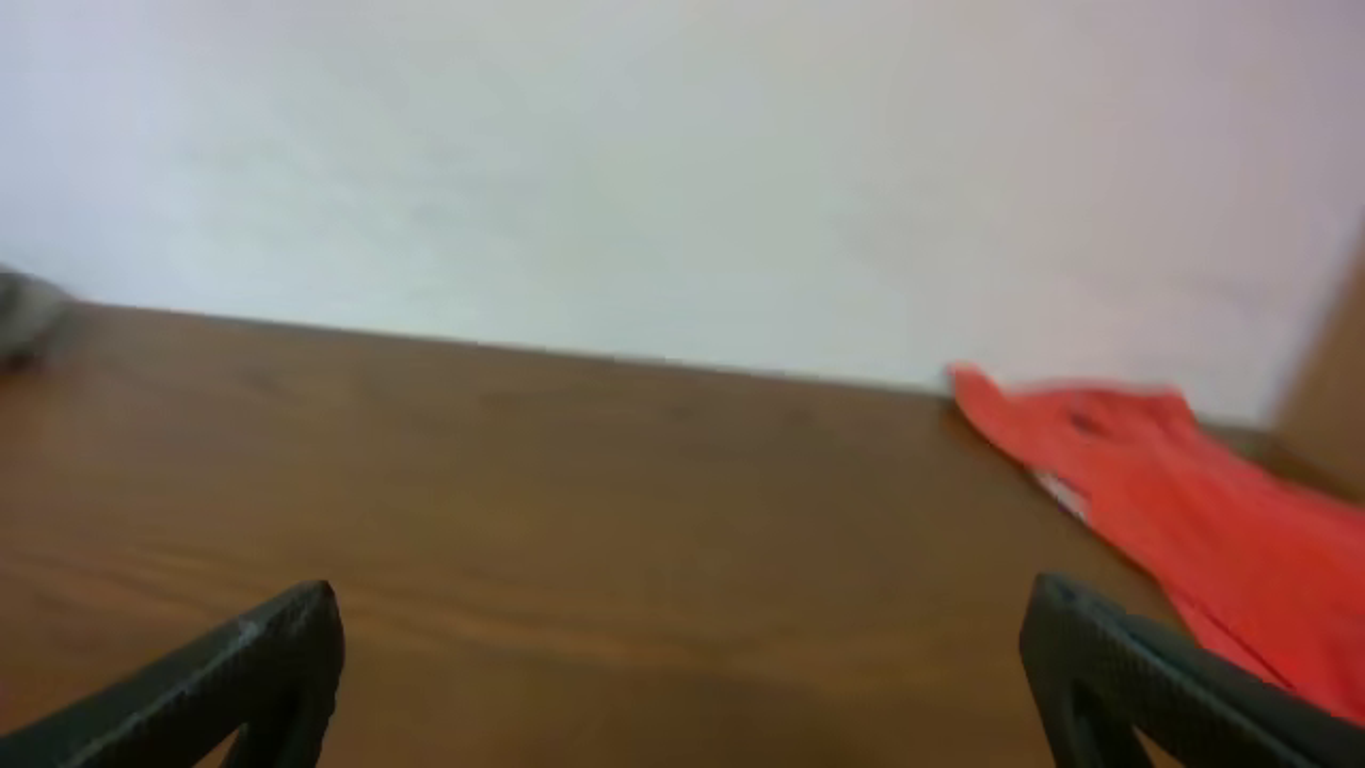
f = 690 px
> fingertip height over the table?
19.1 centimeters
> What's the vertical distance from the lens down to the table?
26.4 centimeters
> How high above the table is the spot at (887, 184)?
18.1 centimeters
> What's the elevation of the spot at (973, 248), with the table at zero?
13.9 centimeters
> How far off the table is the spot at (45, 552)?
0.0 centimeters
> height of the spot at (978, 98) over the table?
25.1 centimeters
